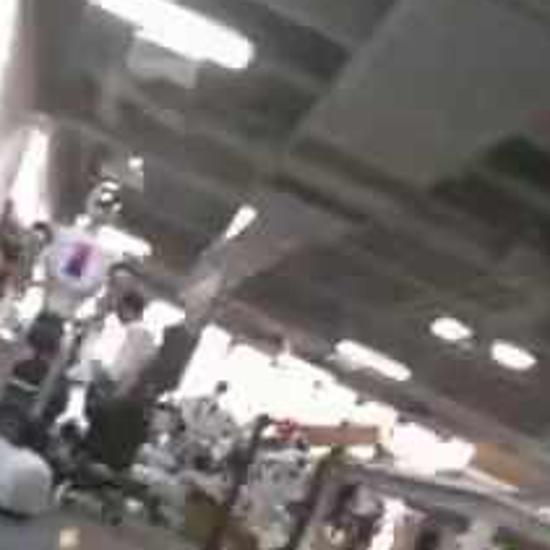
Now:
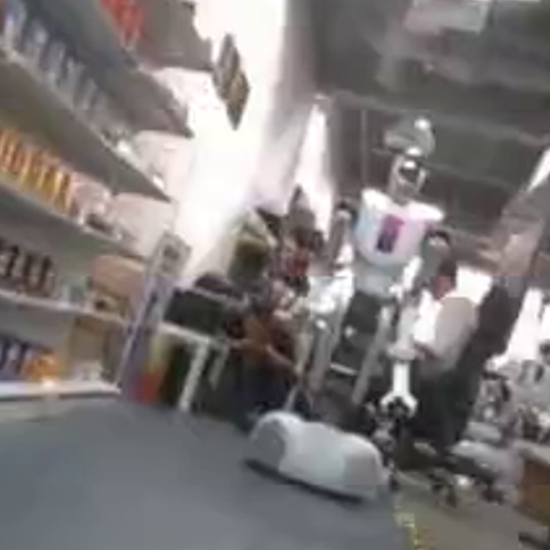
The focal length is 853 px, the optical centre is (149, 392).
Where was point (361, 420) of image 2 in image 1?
[35, 437]
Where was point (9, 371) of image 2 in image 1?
out of view
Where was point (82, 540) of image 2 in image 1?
out of view
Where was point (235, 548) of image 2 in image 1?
out of view
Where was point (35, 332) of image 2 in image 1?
out of view
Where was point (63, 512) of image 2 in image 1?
out of view
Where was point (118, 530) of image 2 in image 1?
out of view
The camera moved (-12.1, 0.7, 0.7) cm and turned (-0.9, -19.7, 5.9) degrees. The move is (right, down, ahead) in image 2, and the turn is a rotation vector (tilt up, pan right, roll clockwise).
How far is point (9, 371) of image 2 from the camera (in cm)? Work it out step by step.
Match in image 1: out of view, so can't triangulate
Depth by eye ≈ 342.1 cm
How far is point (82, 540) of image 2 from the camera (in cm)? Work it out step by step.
Match in image 1: out of view, so can't triangulate
Depth by eye ≈ 194.2 cm
